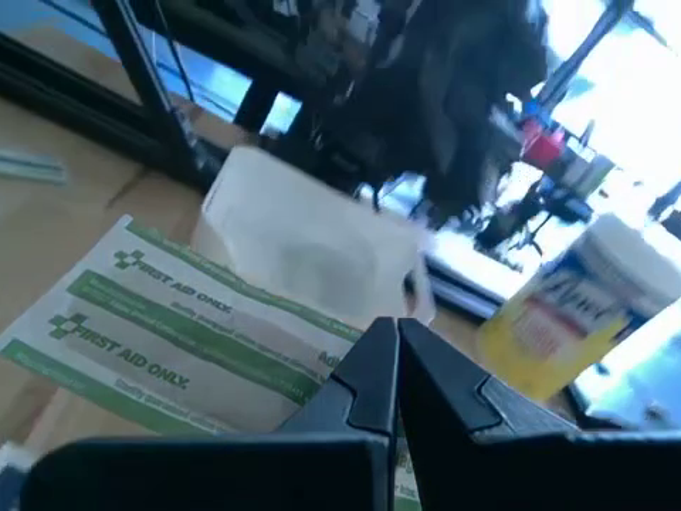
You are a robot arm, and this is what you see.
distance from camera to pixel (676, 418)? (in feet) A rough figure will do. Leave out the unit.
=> 10
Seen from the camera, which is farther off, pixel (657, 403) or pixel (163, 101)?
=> pixel (657, 403)
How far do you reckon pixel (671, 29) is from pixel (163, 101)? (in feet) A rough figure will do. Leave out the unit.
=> 13
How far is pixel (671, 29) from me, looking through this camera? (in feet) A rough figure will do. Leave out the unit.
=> 10
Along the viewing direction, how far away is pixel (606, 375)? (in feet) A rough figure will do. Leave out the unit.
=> 10
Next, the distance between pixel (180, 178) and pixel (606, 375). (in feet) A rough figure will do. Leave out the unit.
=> 11
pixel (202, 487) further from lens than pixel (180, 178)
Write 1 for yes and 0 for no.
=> 0
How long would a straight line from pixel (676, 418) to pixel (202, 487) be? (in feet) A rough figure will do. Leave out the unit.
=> 13
